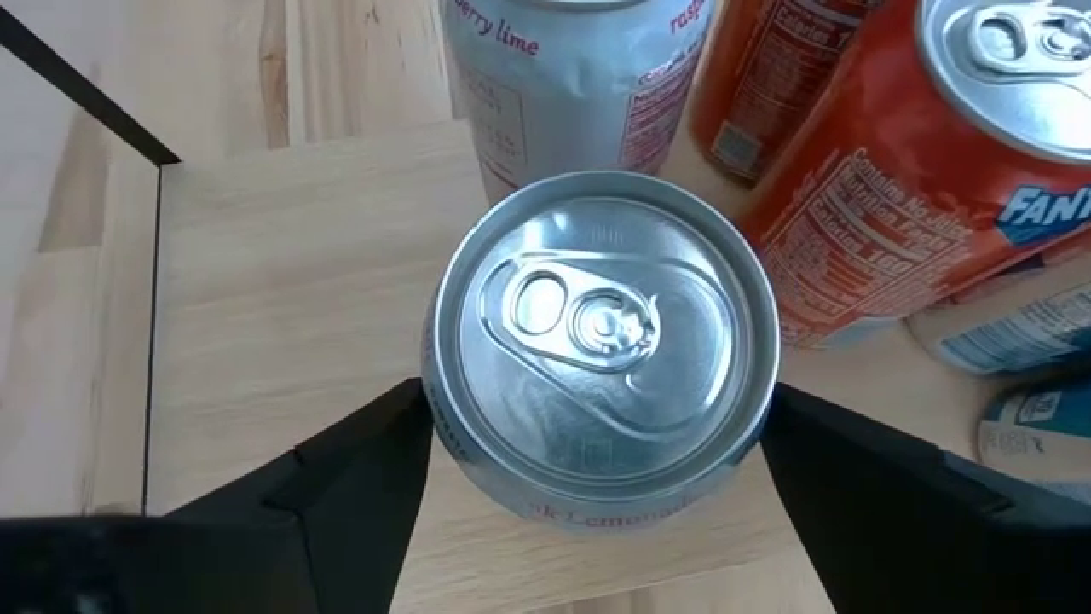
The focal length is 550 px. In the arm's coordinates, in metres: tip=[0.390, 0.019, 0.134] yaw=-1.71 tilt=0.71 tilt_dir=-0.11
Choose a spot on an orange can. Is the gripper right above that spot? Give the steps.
Orange can: at (781, 36)
Spot straight below the gripper: (609, 400)
Offset right in the picture ≈ 0.056 m
Offset up in the picture ≈ 0.111 m
Picture right, in the arm's axes = (cos(yaw), sin(yaw)) = (cos(-1.71), sin(-1.71)) = (-0.139, -0.990)
Picture up, in the arm's axes = (-sin(yaw), cos(yaw)) = (0.990, -0.139)
Move = offset right × picture right + offset up × picture up = 0.056 × (-0.139, -0.990) + 0.111 × (0.990, -0.139) = (0.102, -0.071) m
Goal = tip + move = (0.390, 0.019) + (0.102, -0.071) = (0.492, -0.052) m
Length of the move = √(0.102² + (-0.071)²) = 0.124 m
Lined up (within 0.02 m)? 0.124 ≥ 0.02, so no
